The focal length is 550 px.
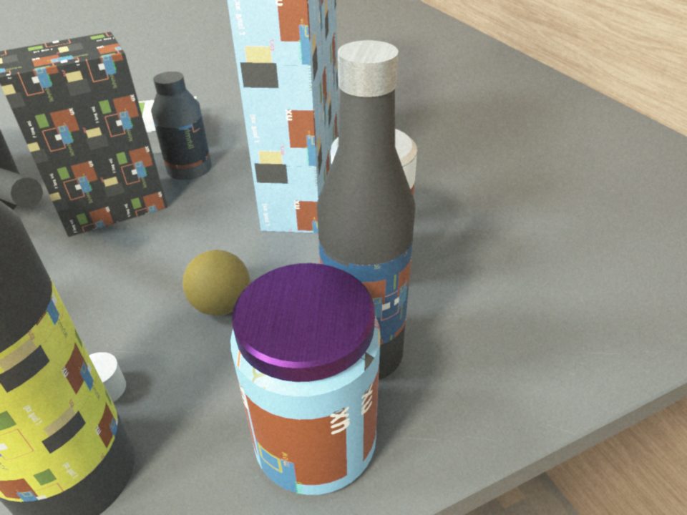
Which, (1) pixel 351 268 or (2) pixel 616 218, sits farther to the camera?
(2) pixel 616 218

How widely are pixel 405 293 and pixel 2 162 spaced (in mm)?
444

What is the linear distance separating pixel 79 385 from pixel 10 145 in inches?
20.27

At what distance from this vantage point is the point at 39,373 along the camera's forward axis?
0.846ft

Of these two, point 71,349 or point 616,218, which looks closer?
point 71,349

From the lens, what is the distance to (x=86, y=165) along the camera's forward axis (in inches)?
19.87

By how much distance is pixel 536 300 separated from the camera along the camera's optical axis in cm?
46.4

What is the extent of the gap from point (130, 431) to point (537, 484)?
3.352 feet

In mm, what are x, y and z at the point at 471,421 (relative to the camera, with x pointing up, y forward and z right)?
(-112, 378, 87)

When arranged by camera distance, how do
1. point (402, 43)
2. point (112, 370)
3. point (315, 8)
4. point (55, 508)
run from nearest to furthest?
point (55, 508)
point (112, 370)
point (315, 8)
point (402, 43)

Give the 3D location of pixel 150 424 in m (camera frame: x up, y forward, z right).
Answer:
(-0.115, 0.380, -0.133)

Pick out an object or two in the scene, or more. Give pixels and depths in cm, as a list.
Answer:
- jar (308,375): 26.3 cm
- box (84,129): 48.6 cm

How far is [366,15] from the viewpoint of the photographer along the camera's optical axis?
101.9 cm

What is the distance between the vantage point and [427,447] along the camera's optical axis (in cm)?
36.4

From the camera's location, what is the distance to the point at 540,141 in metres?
0.663

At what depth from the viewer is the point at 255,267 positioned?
0.500m

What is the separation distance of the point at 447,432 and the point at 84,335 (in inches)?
11.46

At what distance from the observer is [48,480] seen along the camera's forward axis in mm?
293
